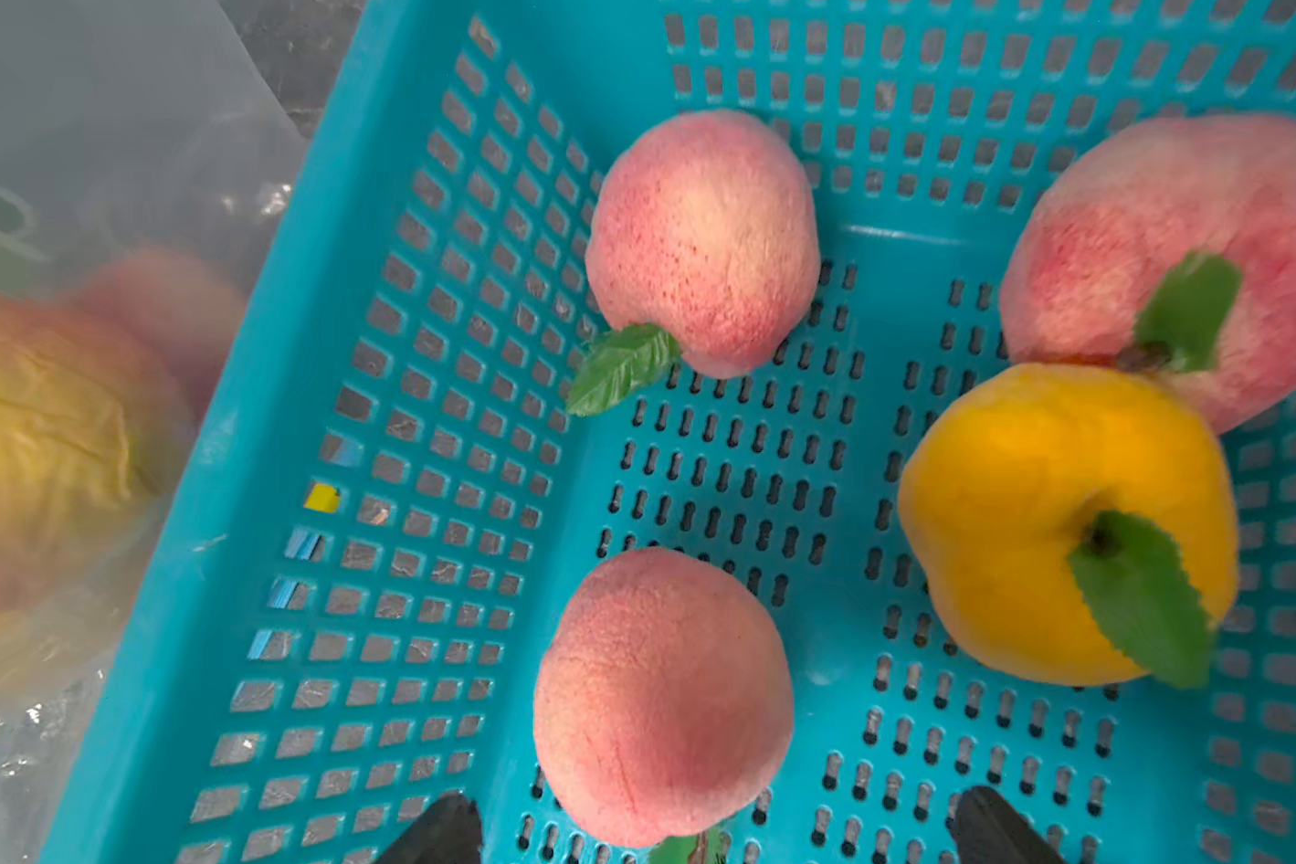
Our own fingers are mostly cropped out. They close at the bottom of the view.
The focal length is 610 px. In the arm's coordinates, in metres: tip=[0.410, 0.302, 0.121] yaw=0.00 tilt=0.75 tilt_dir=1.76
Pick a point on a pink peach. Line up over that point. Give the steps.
Pink peach: pixel (661, 699)
Going straight down, the gripper lands at: (759, 787)
Offset right in the picture ≈ -0.020 m
Offset up in the picture ≈ 0.020 m
Picture right, in the arm's axes = (cos(yaw), sin(yaw)) = (cos(0.00), sin(0.00)) = (1.000, 0.000)
Picture up, in the arm's axes = (-sin(yaw), cos(yaw)) = (0.000, 1.000)
Move = offset right × picture right + offset up × picture up = -0.020 × (1.000, 0.000) + 0.020 × (0.000, 1.000) = (-0.020, 0.020) m
New position = tip + move = (0.410, 0.302) + (-0.020, 0.020) = (0.390, 0.322) m
Distance to move = √((-0.020)² + 0.020²) = 0.028 m
Lined up before moving (within 0.02 m)? 0.028 ≥ 0.02, so no
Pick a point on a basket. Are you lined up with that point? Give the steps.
Basket: pixel (421, 253)
Going straight down, the gripper lands at: (759, 787)
Offset right in the picture ≈ -0.079 m
Offset up in the picture ≈ 0.119 m
Picture right, in the arm's axes = (cos(yaw), sin(yaw)) = (cos(0.00), sin(0.00)) = (1.000, 0.000)
Picture up, in the arm's axes = (-sin(yaw), cos(yaw)) = (0.000, 1.000)
Move = offset right × picture right + offset up × picture up = -0.079 × (1.000, 0.000) + 0.119 × (0.000, 1.000) = (-0.079, 0.119) m
New position = tip + move = (0.410, 0.302) + (-0.079, 0.119) = (0.331, 0.421) m
Distance to move = √((-0.079)² + 0.119²) = 0.143 m
Lined up (within 0.02 m)? 0.143 ≥ 0.02, so no
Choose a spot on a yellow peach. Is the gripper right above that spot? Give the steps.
Yellow peach: pixel (1018, 500)
Going straight down, the gripper lands at: (759, 787)
Offset right in the picture ≈ 0.061 m
Offset up in the picture ≈ 0.061 m
Picture right, in the arm's axes = (cos(yaw), sin(yaw)) = (cos(0.00), sin(0.00)) = (1.000, 0.000)
Picture up, in the arm's axes = (-sin(yaw), cos(yaw)) = (0.000, 1.000)
Move = offset right × picture right + offset up × picture up = 0.061 × (1.000, 0.000) + 0.061 × (0.000, 1.000) = (0.061, 0.061) m
New position = tip + move = (0.410, 0.302) + (0.061, 0.061) = (0.471, 0.363) m
Distance to move = √(0.061² + 0.061²) = 0.086 m
Lined up (within 0.02 m)? 0.086 ≥ 0.02, so no
